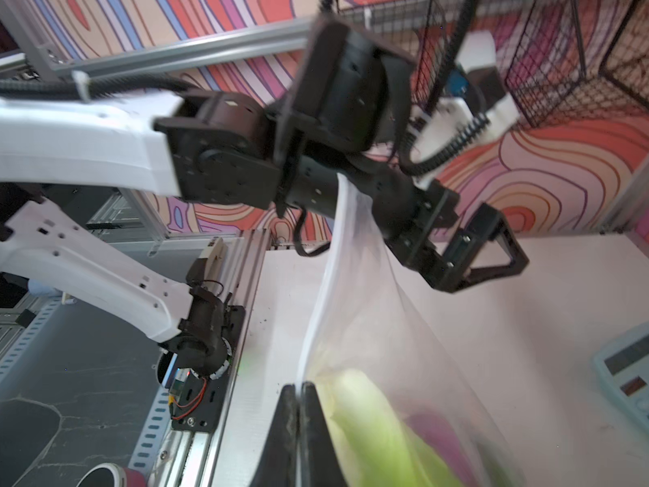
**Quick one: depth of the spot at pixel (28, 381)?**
44.9 cm.

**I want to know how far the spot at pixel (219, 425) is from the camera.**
39.2 cm.

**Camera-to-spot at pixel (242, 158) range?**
17.2 cm.

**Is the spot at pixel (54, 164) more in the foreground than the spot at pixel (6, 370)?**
Yes.

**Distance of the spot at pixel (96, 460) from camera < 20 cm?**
No.

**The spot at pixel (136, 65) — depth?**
41.2 cm.

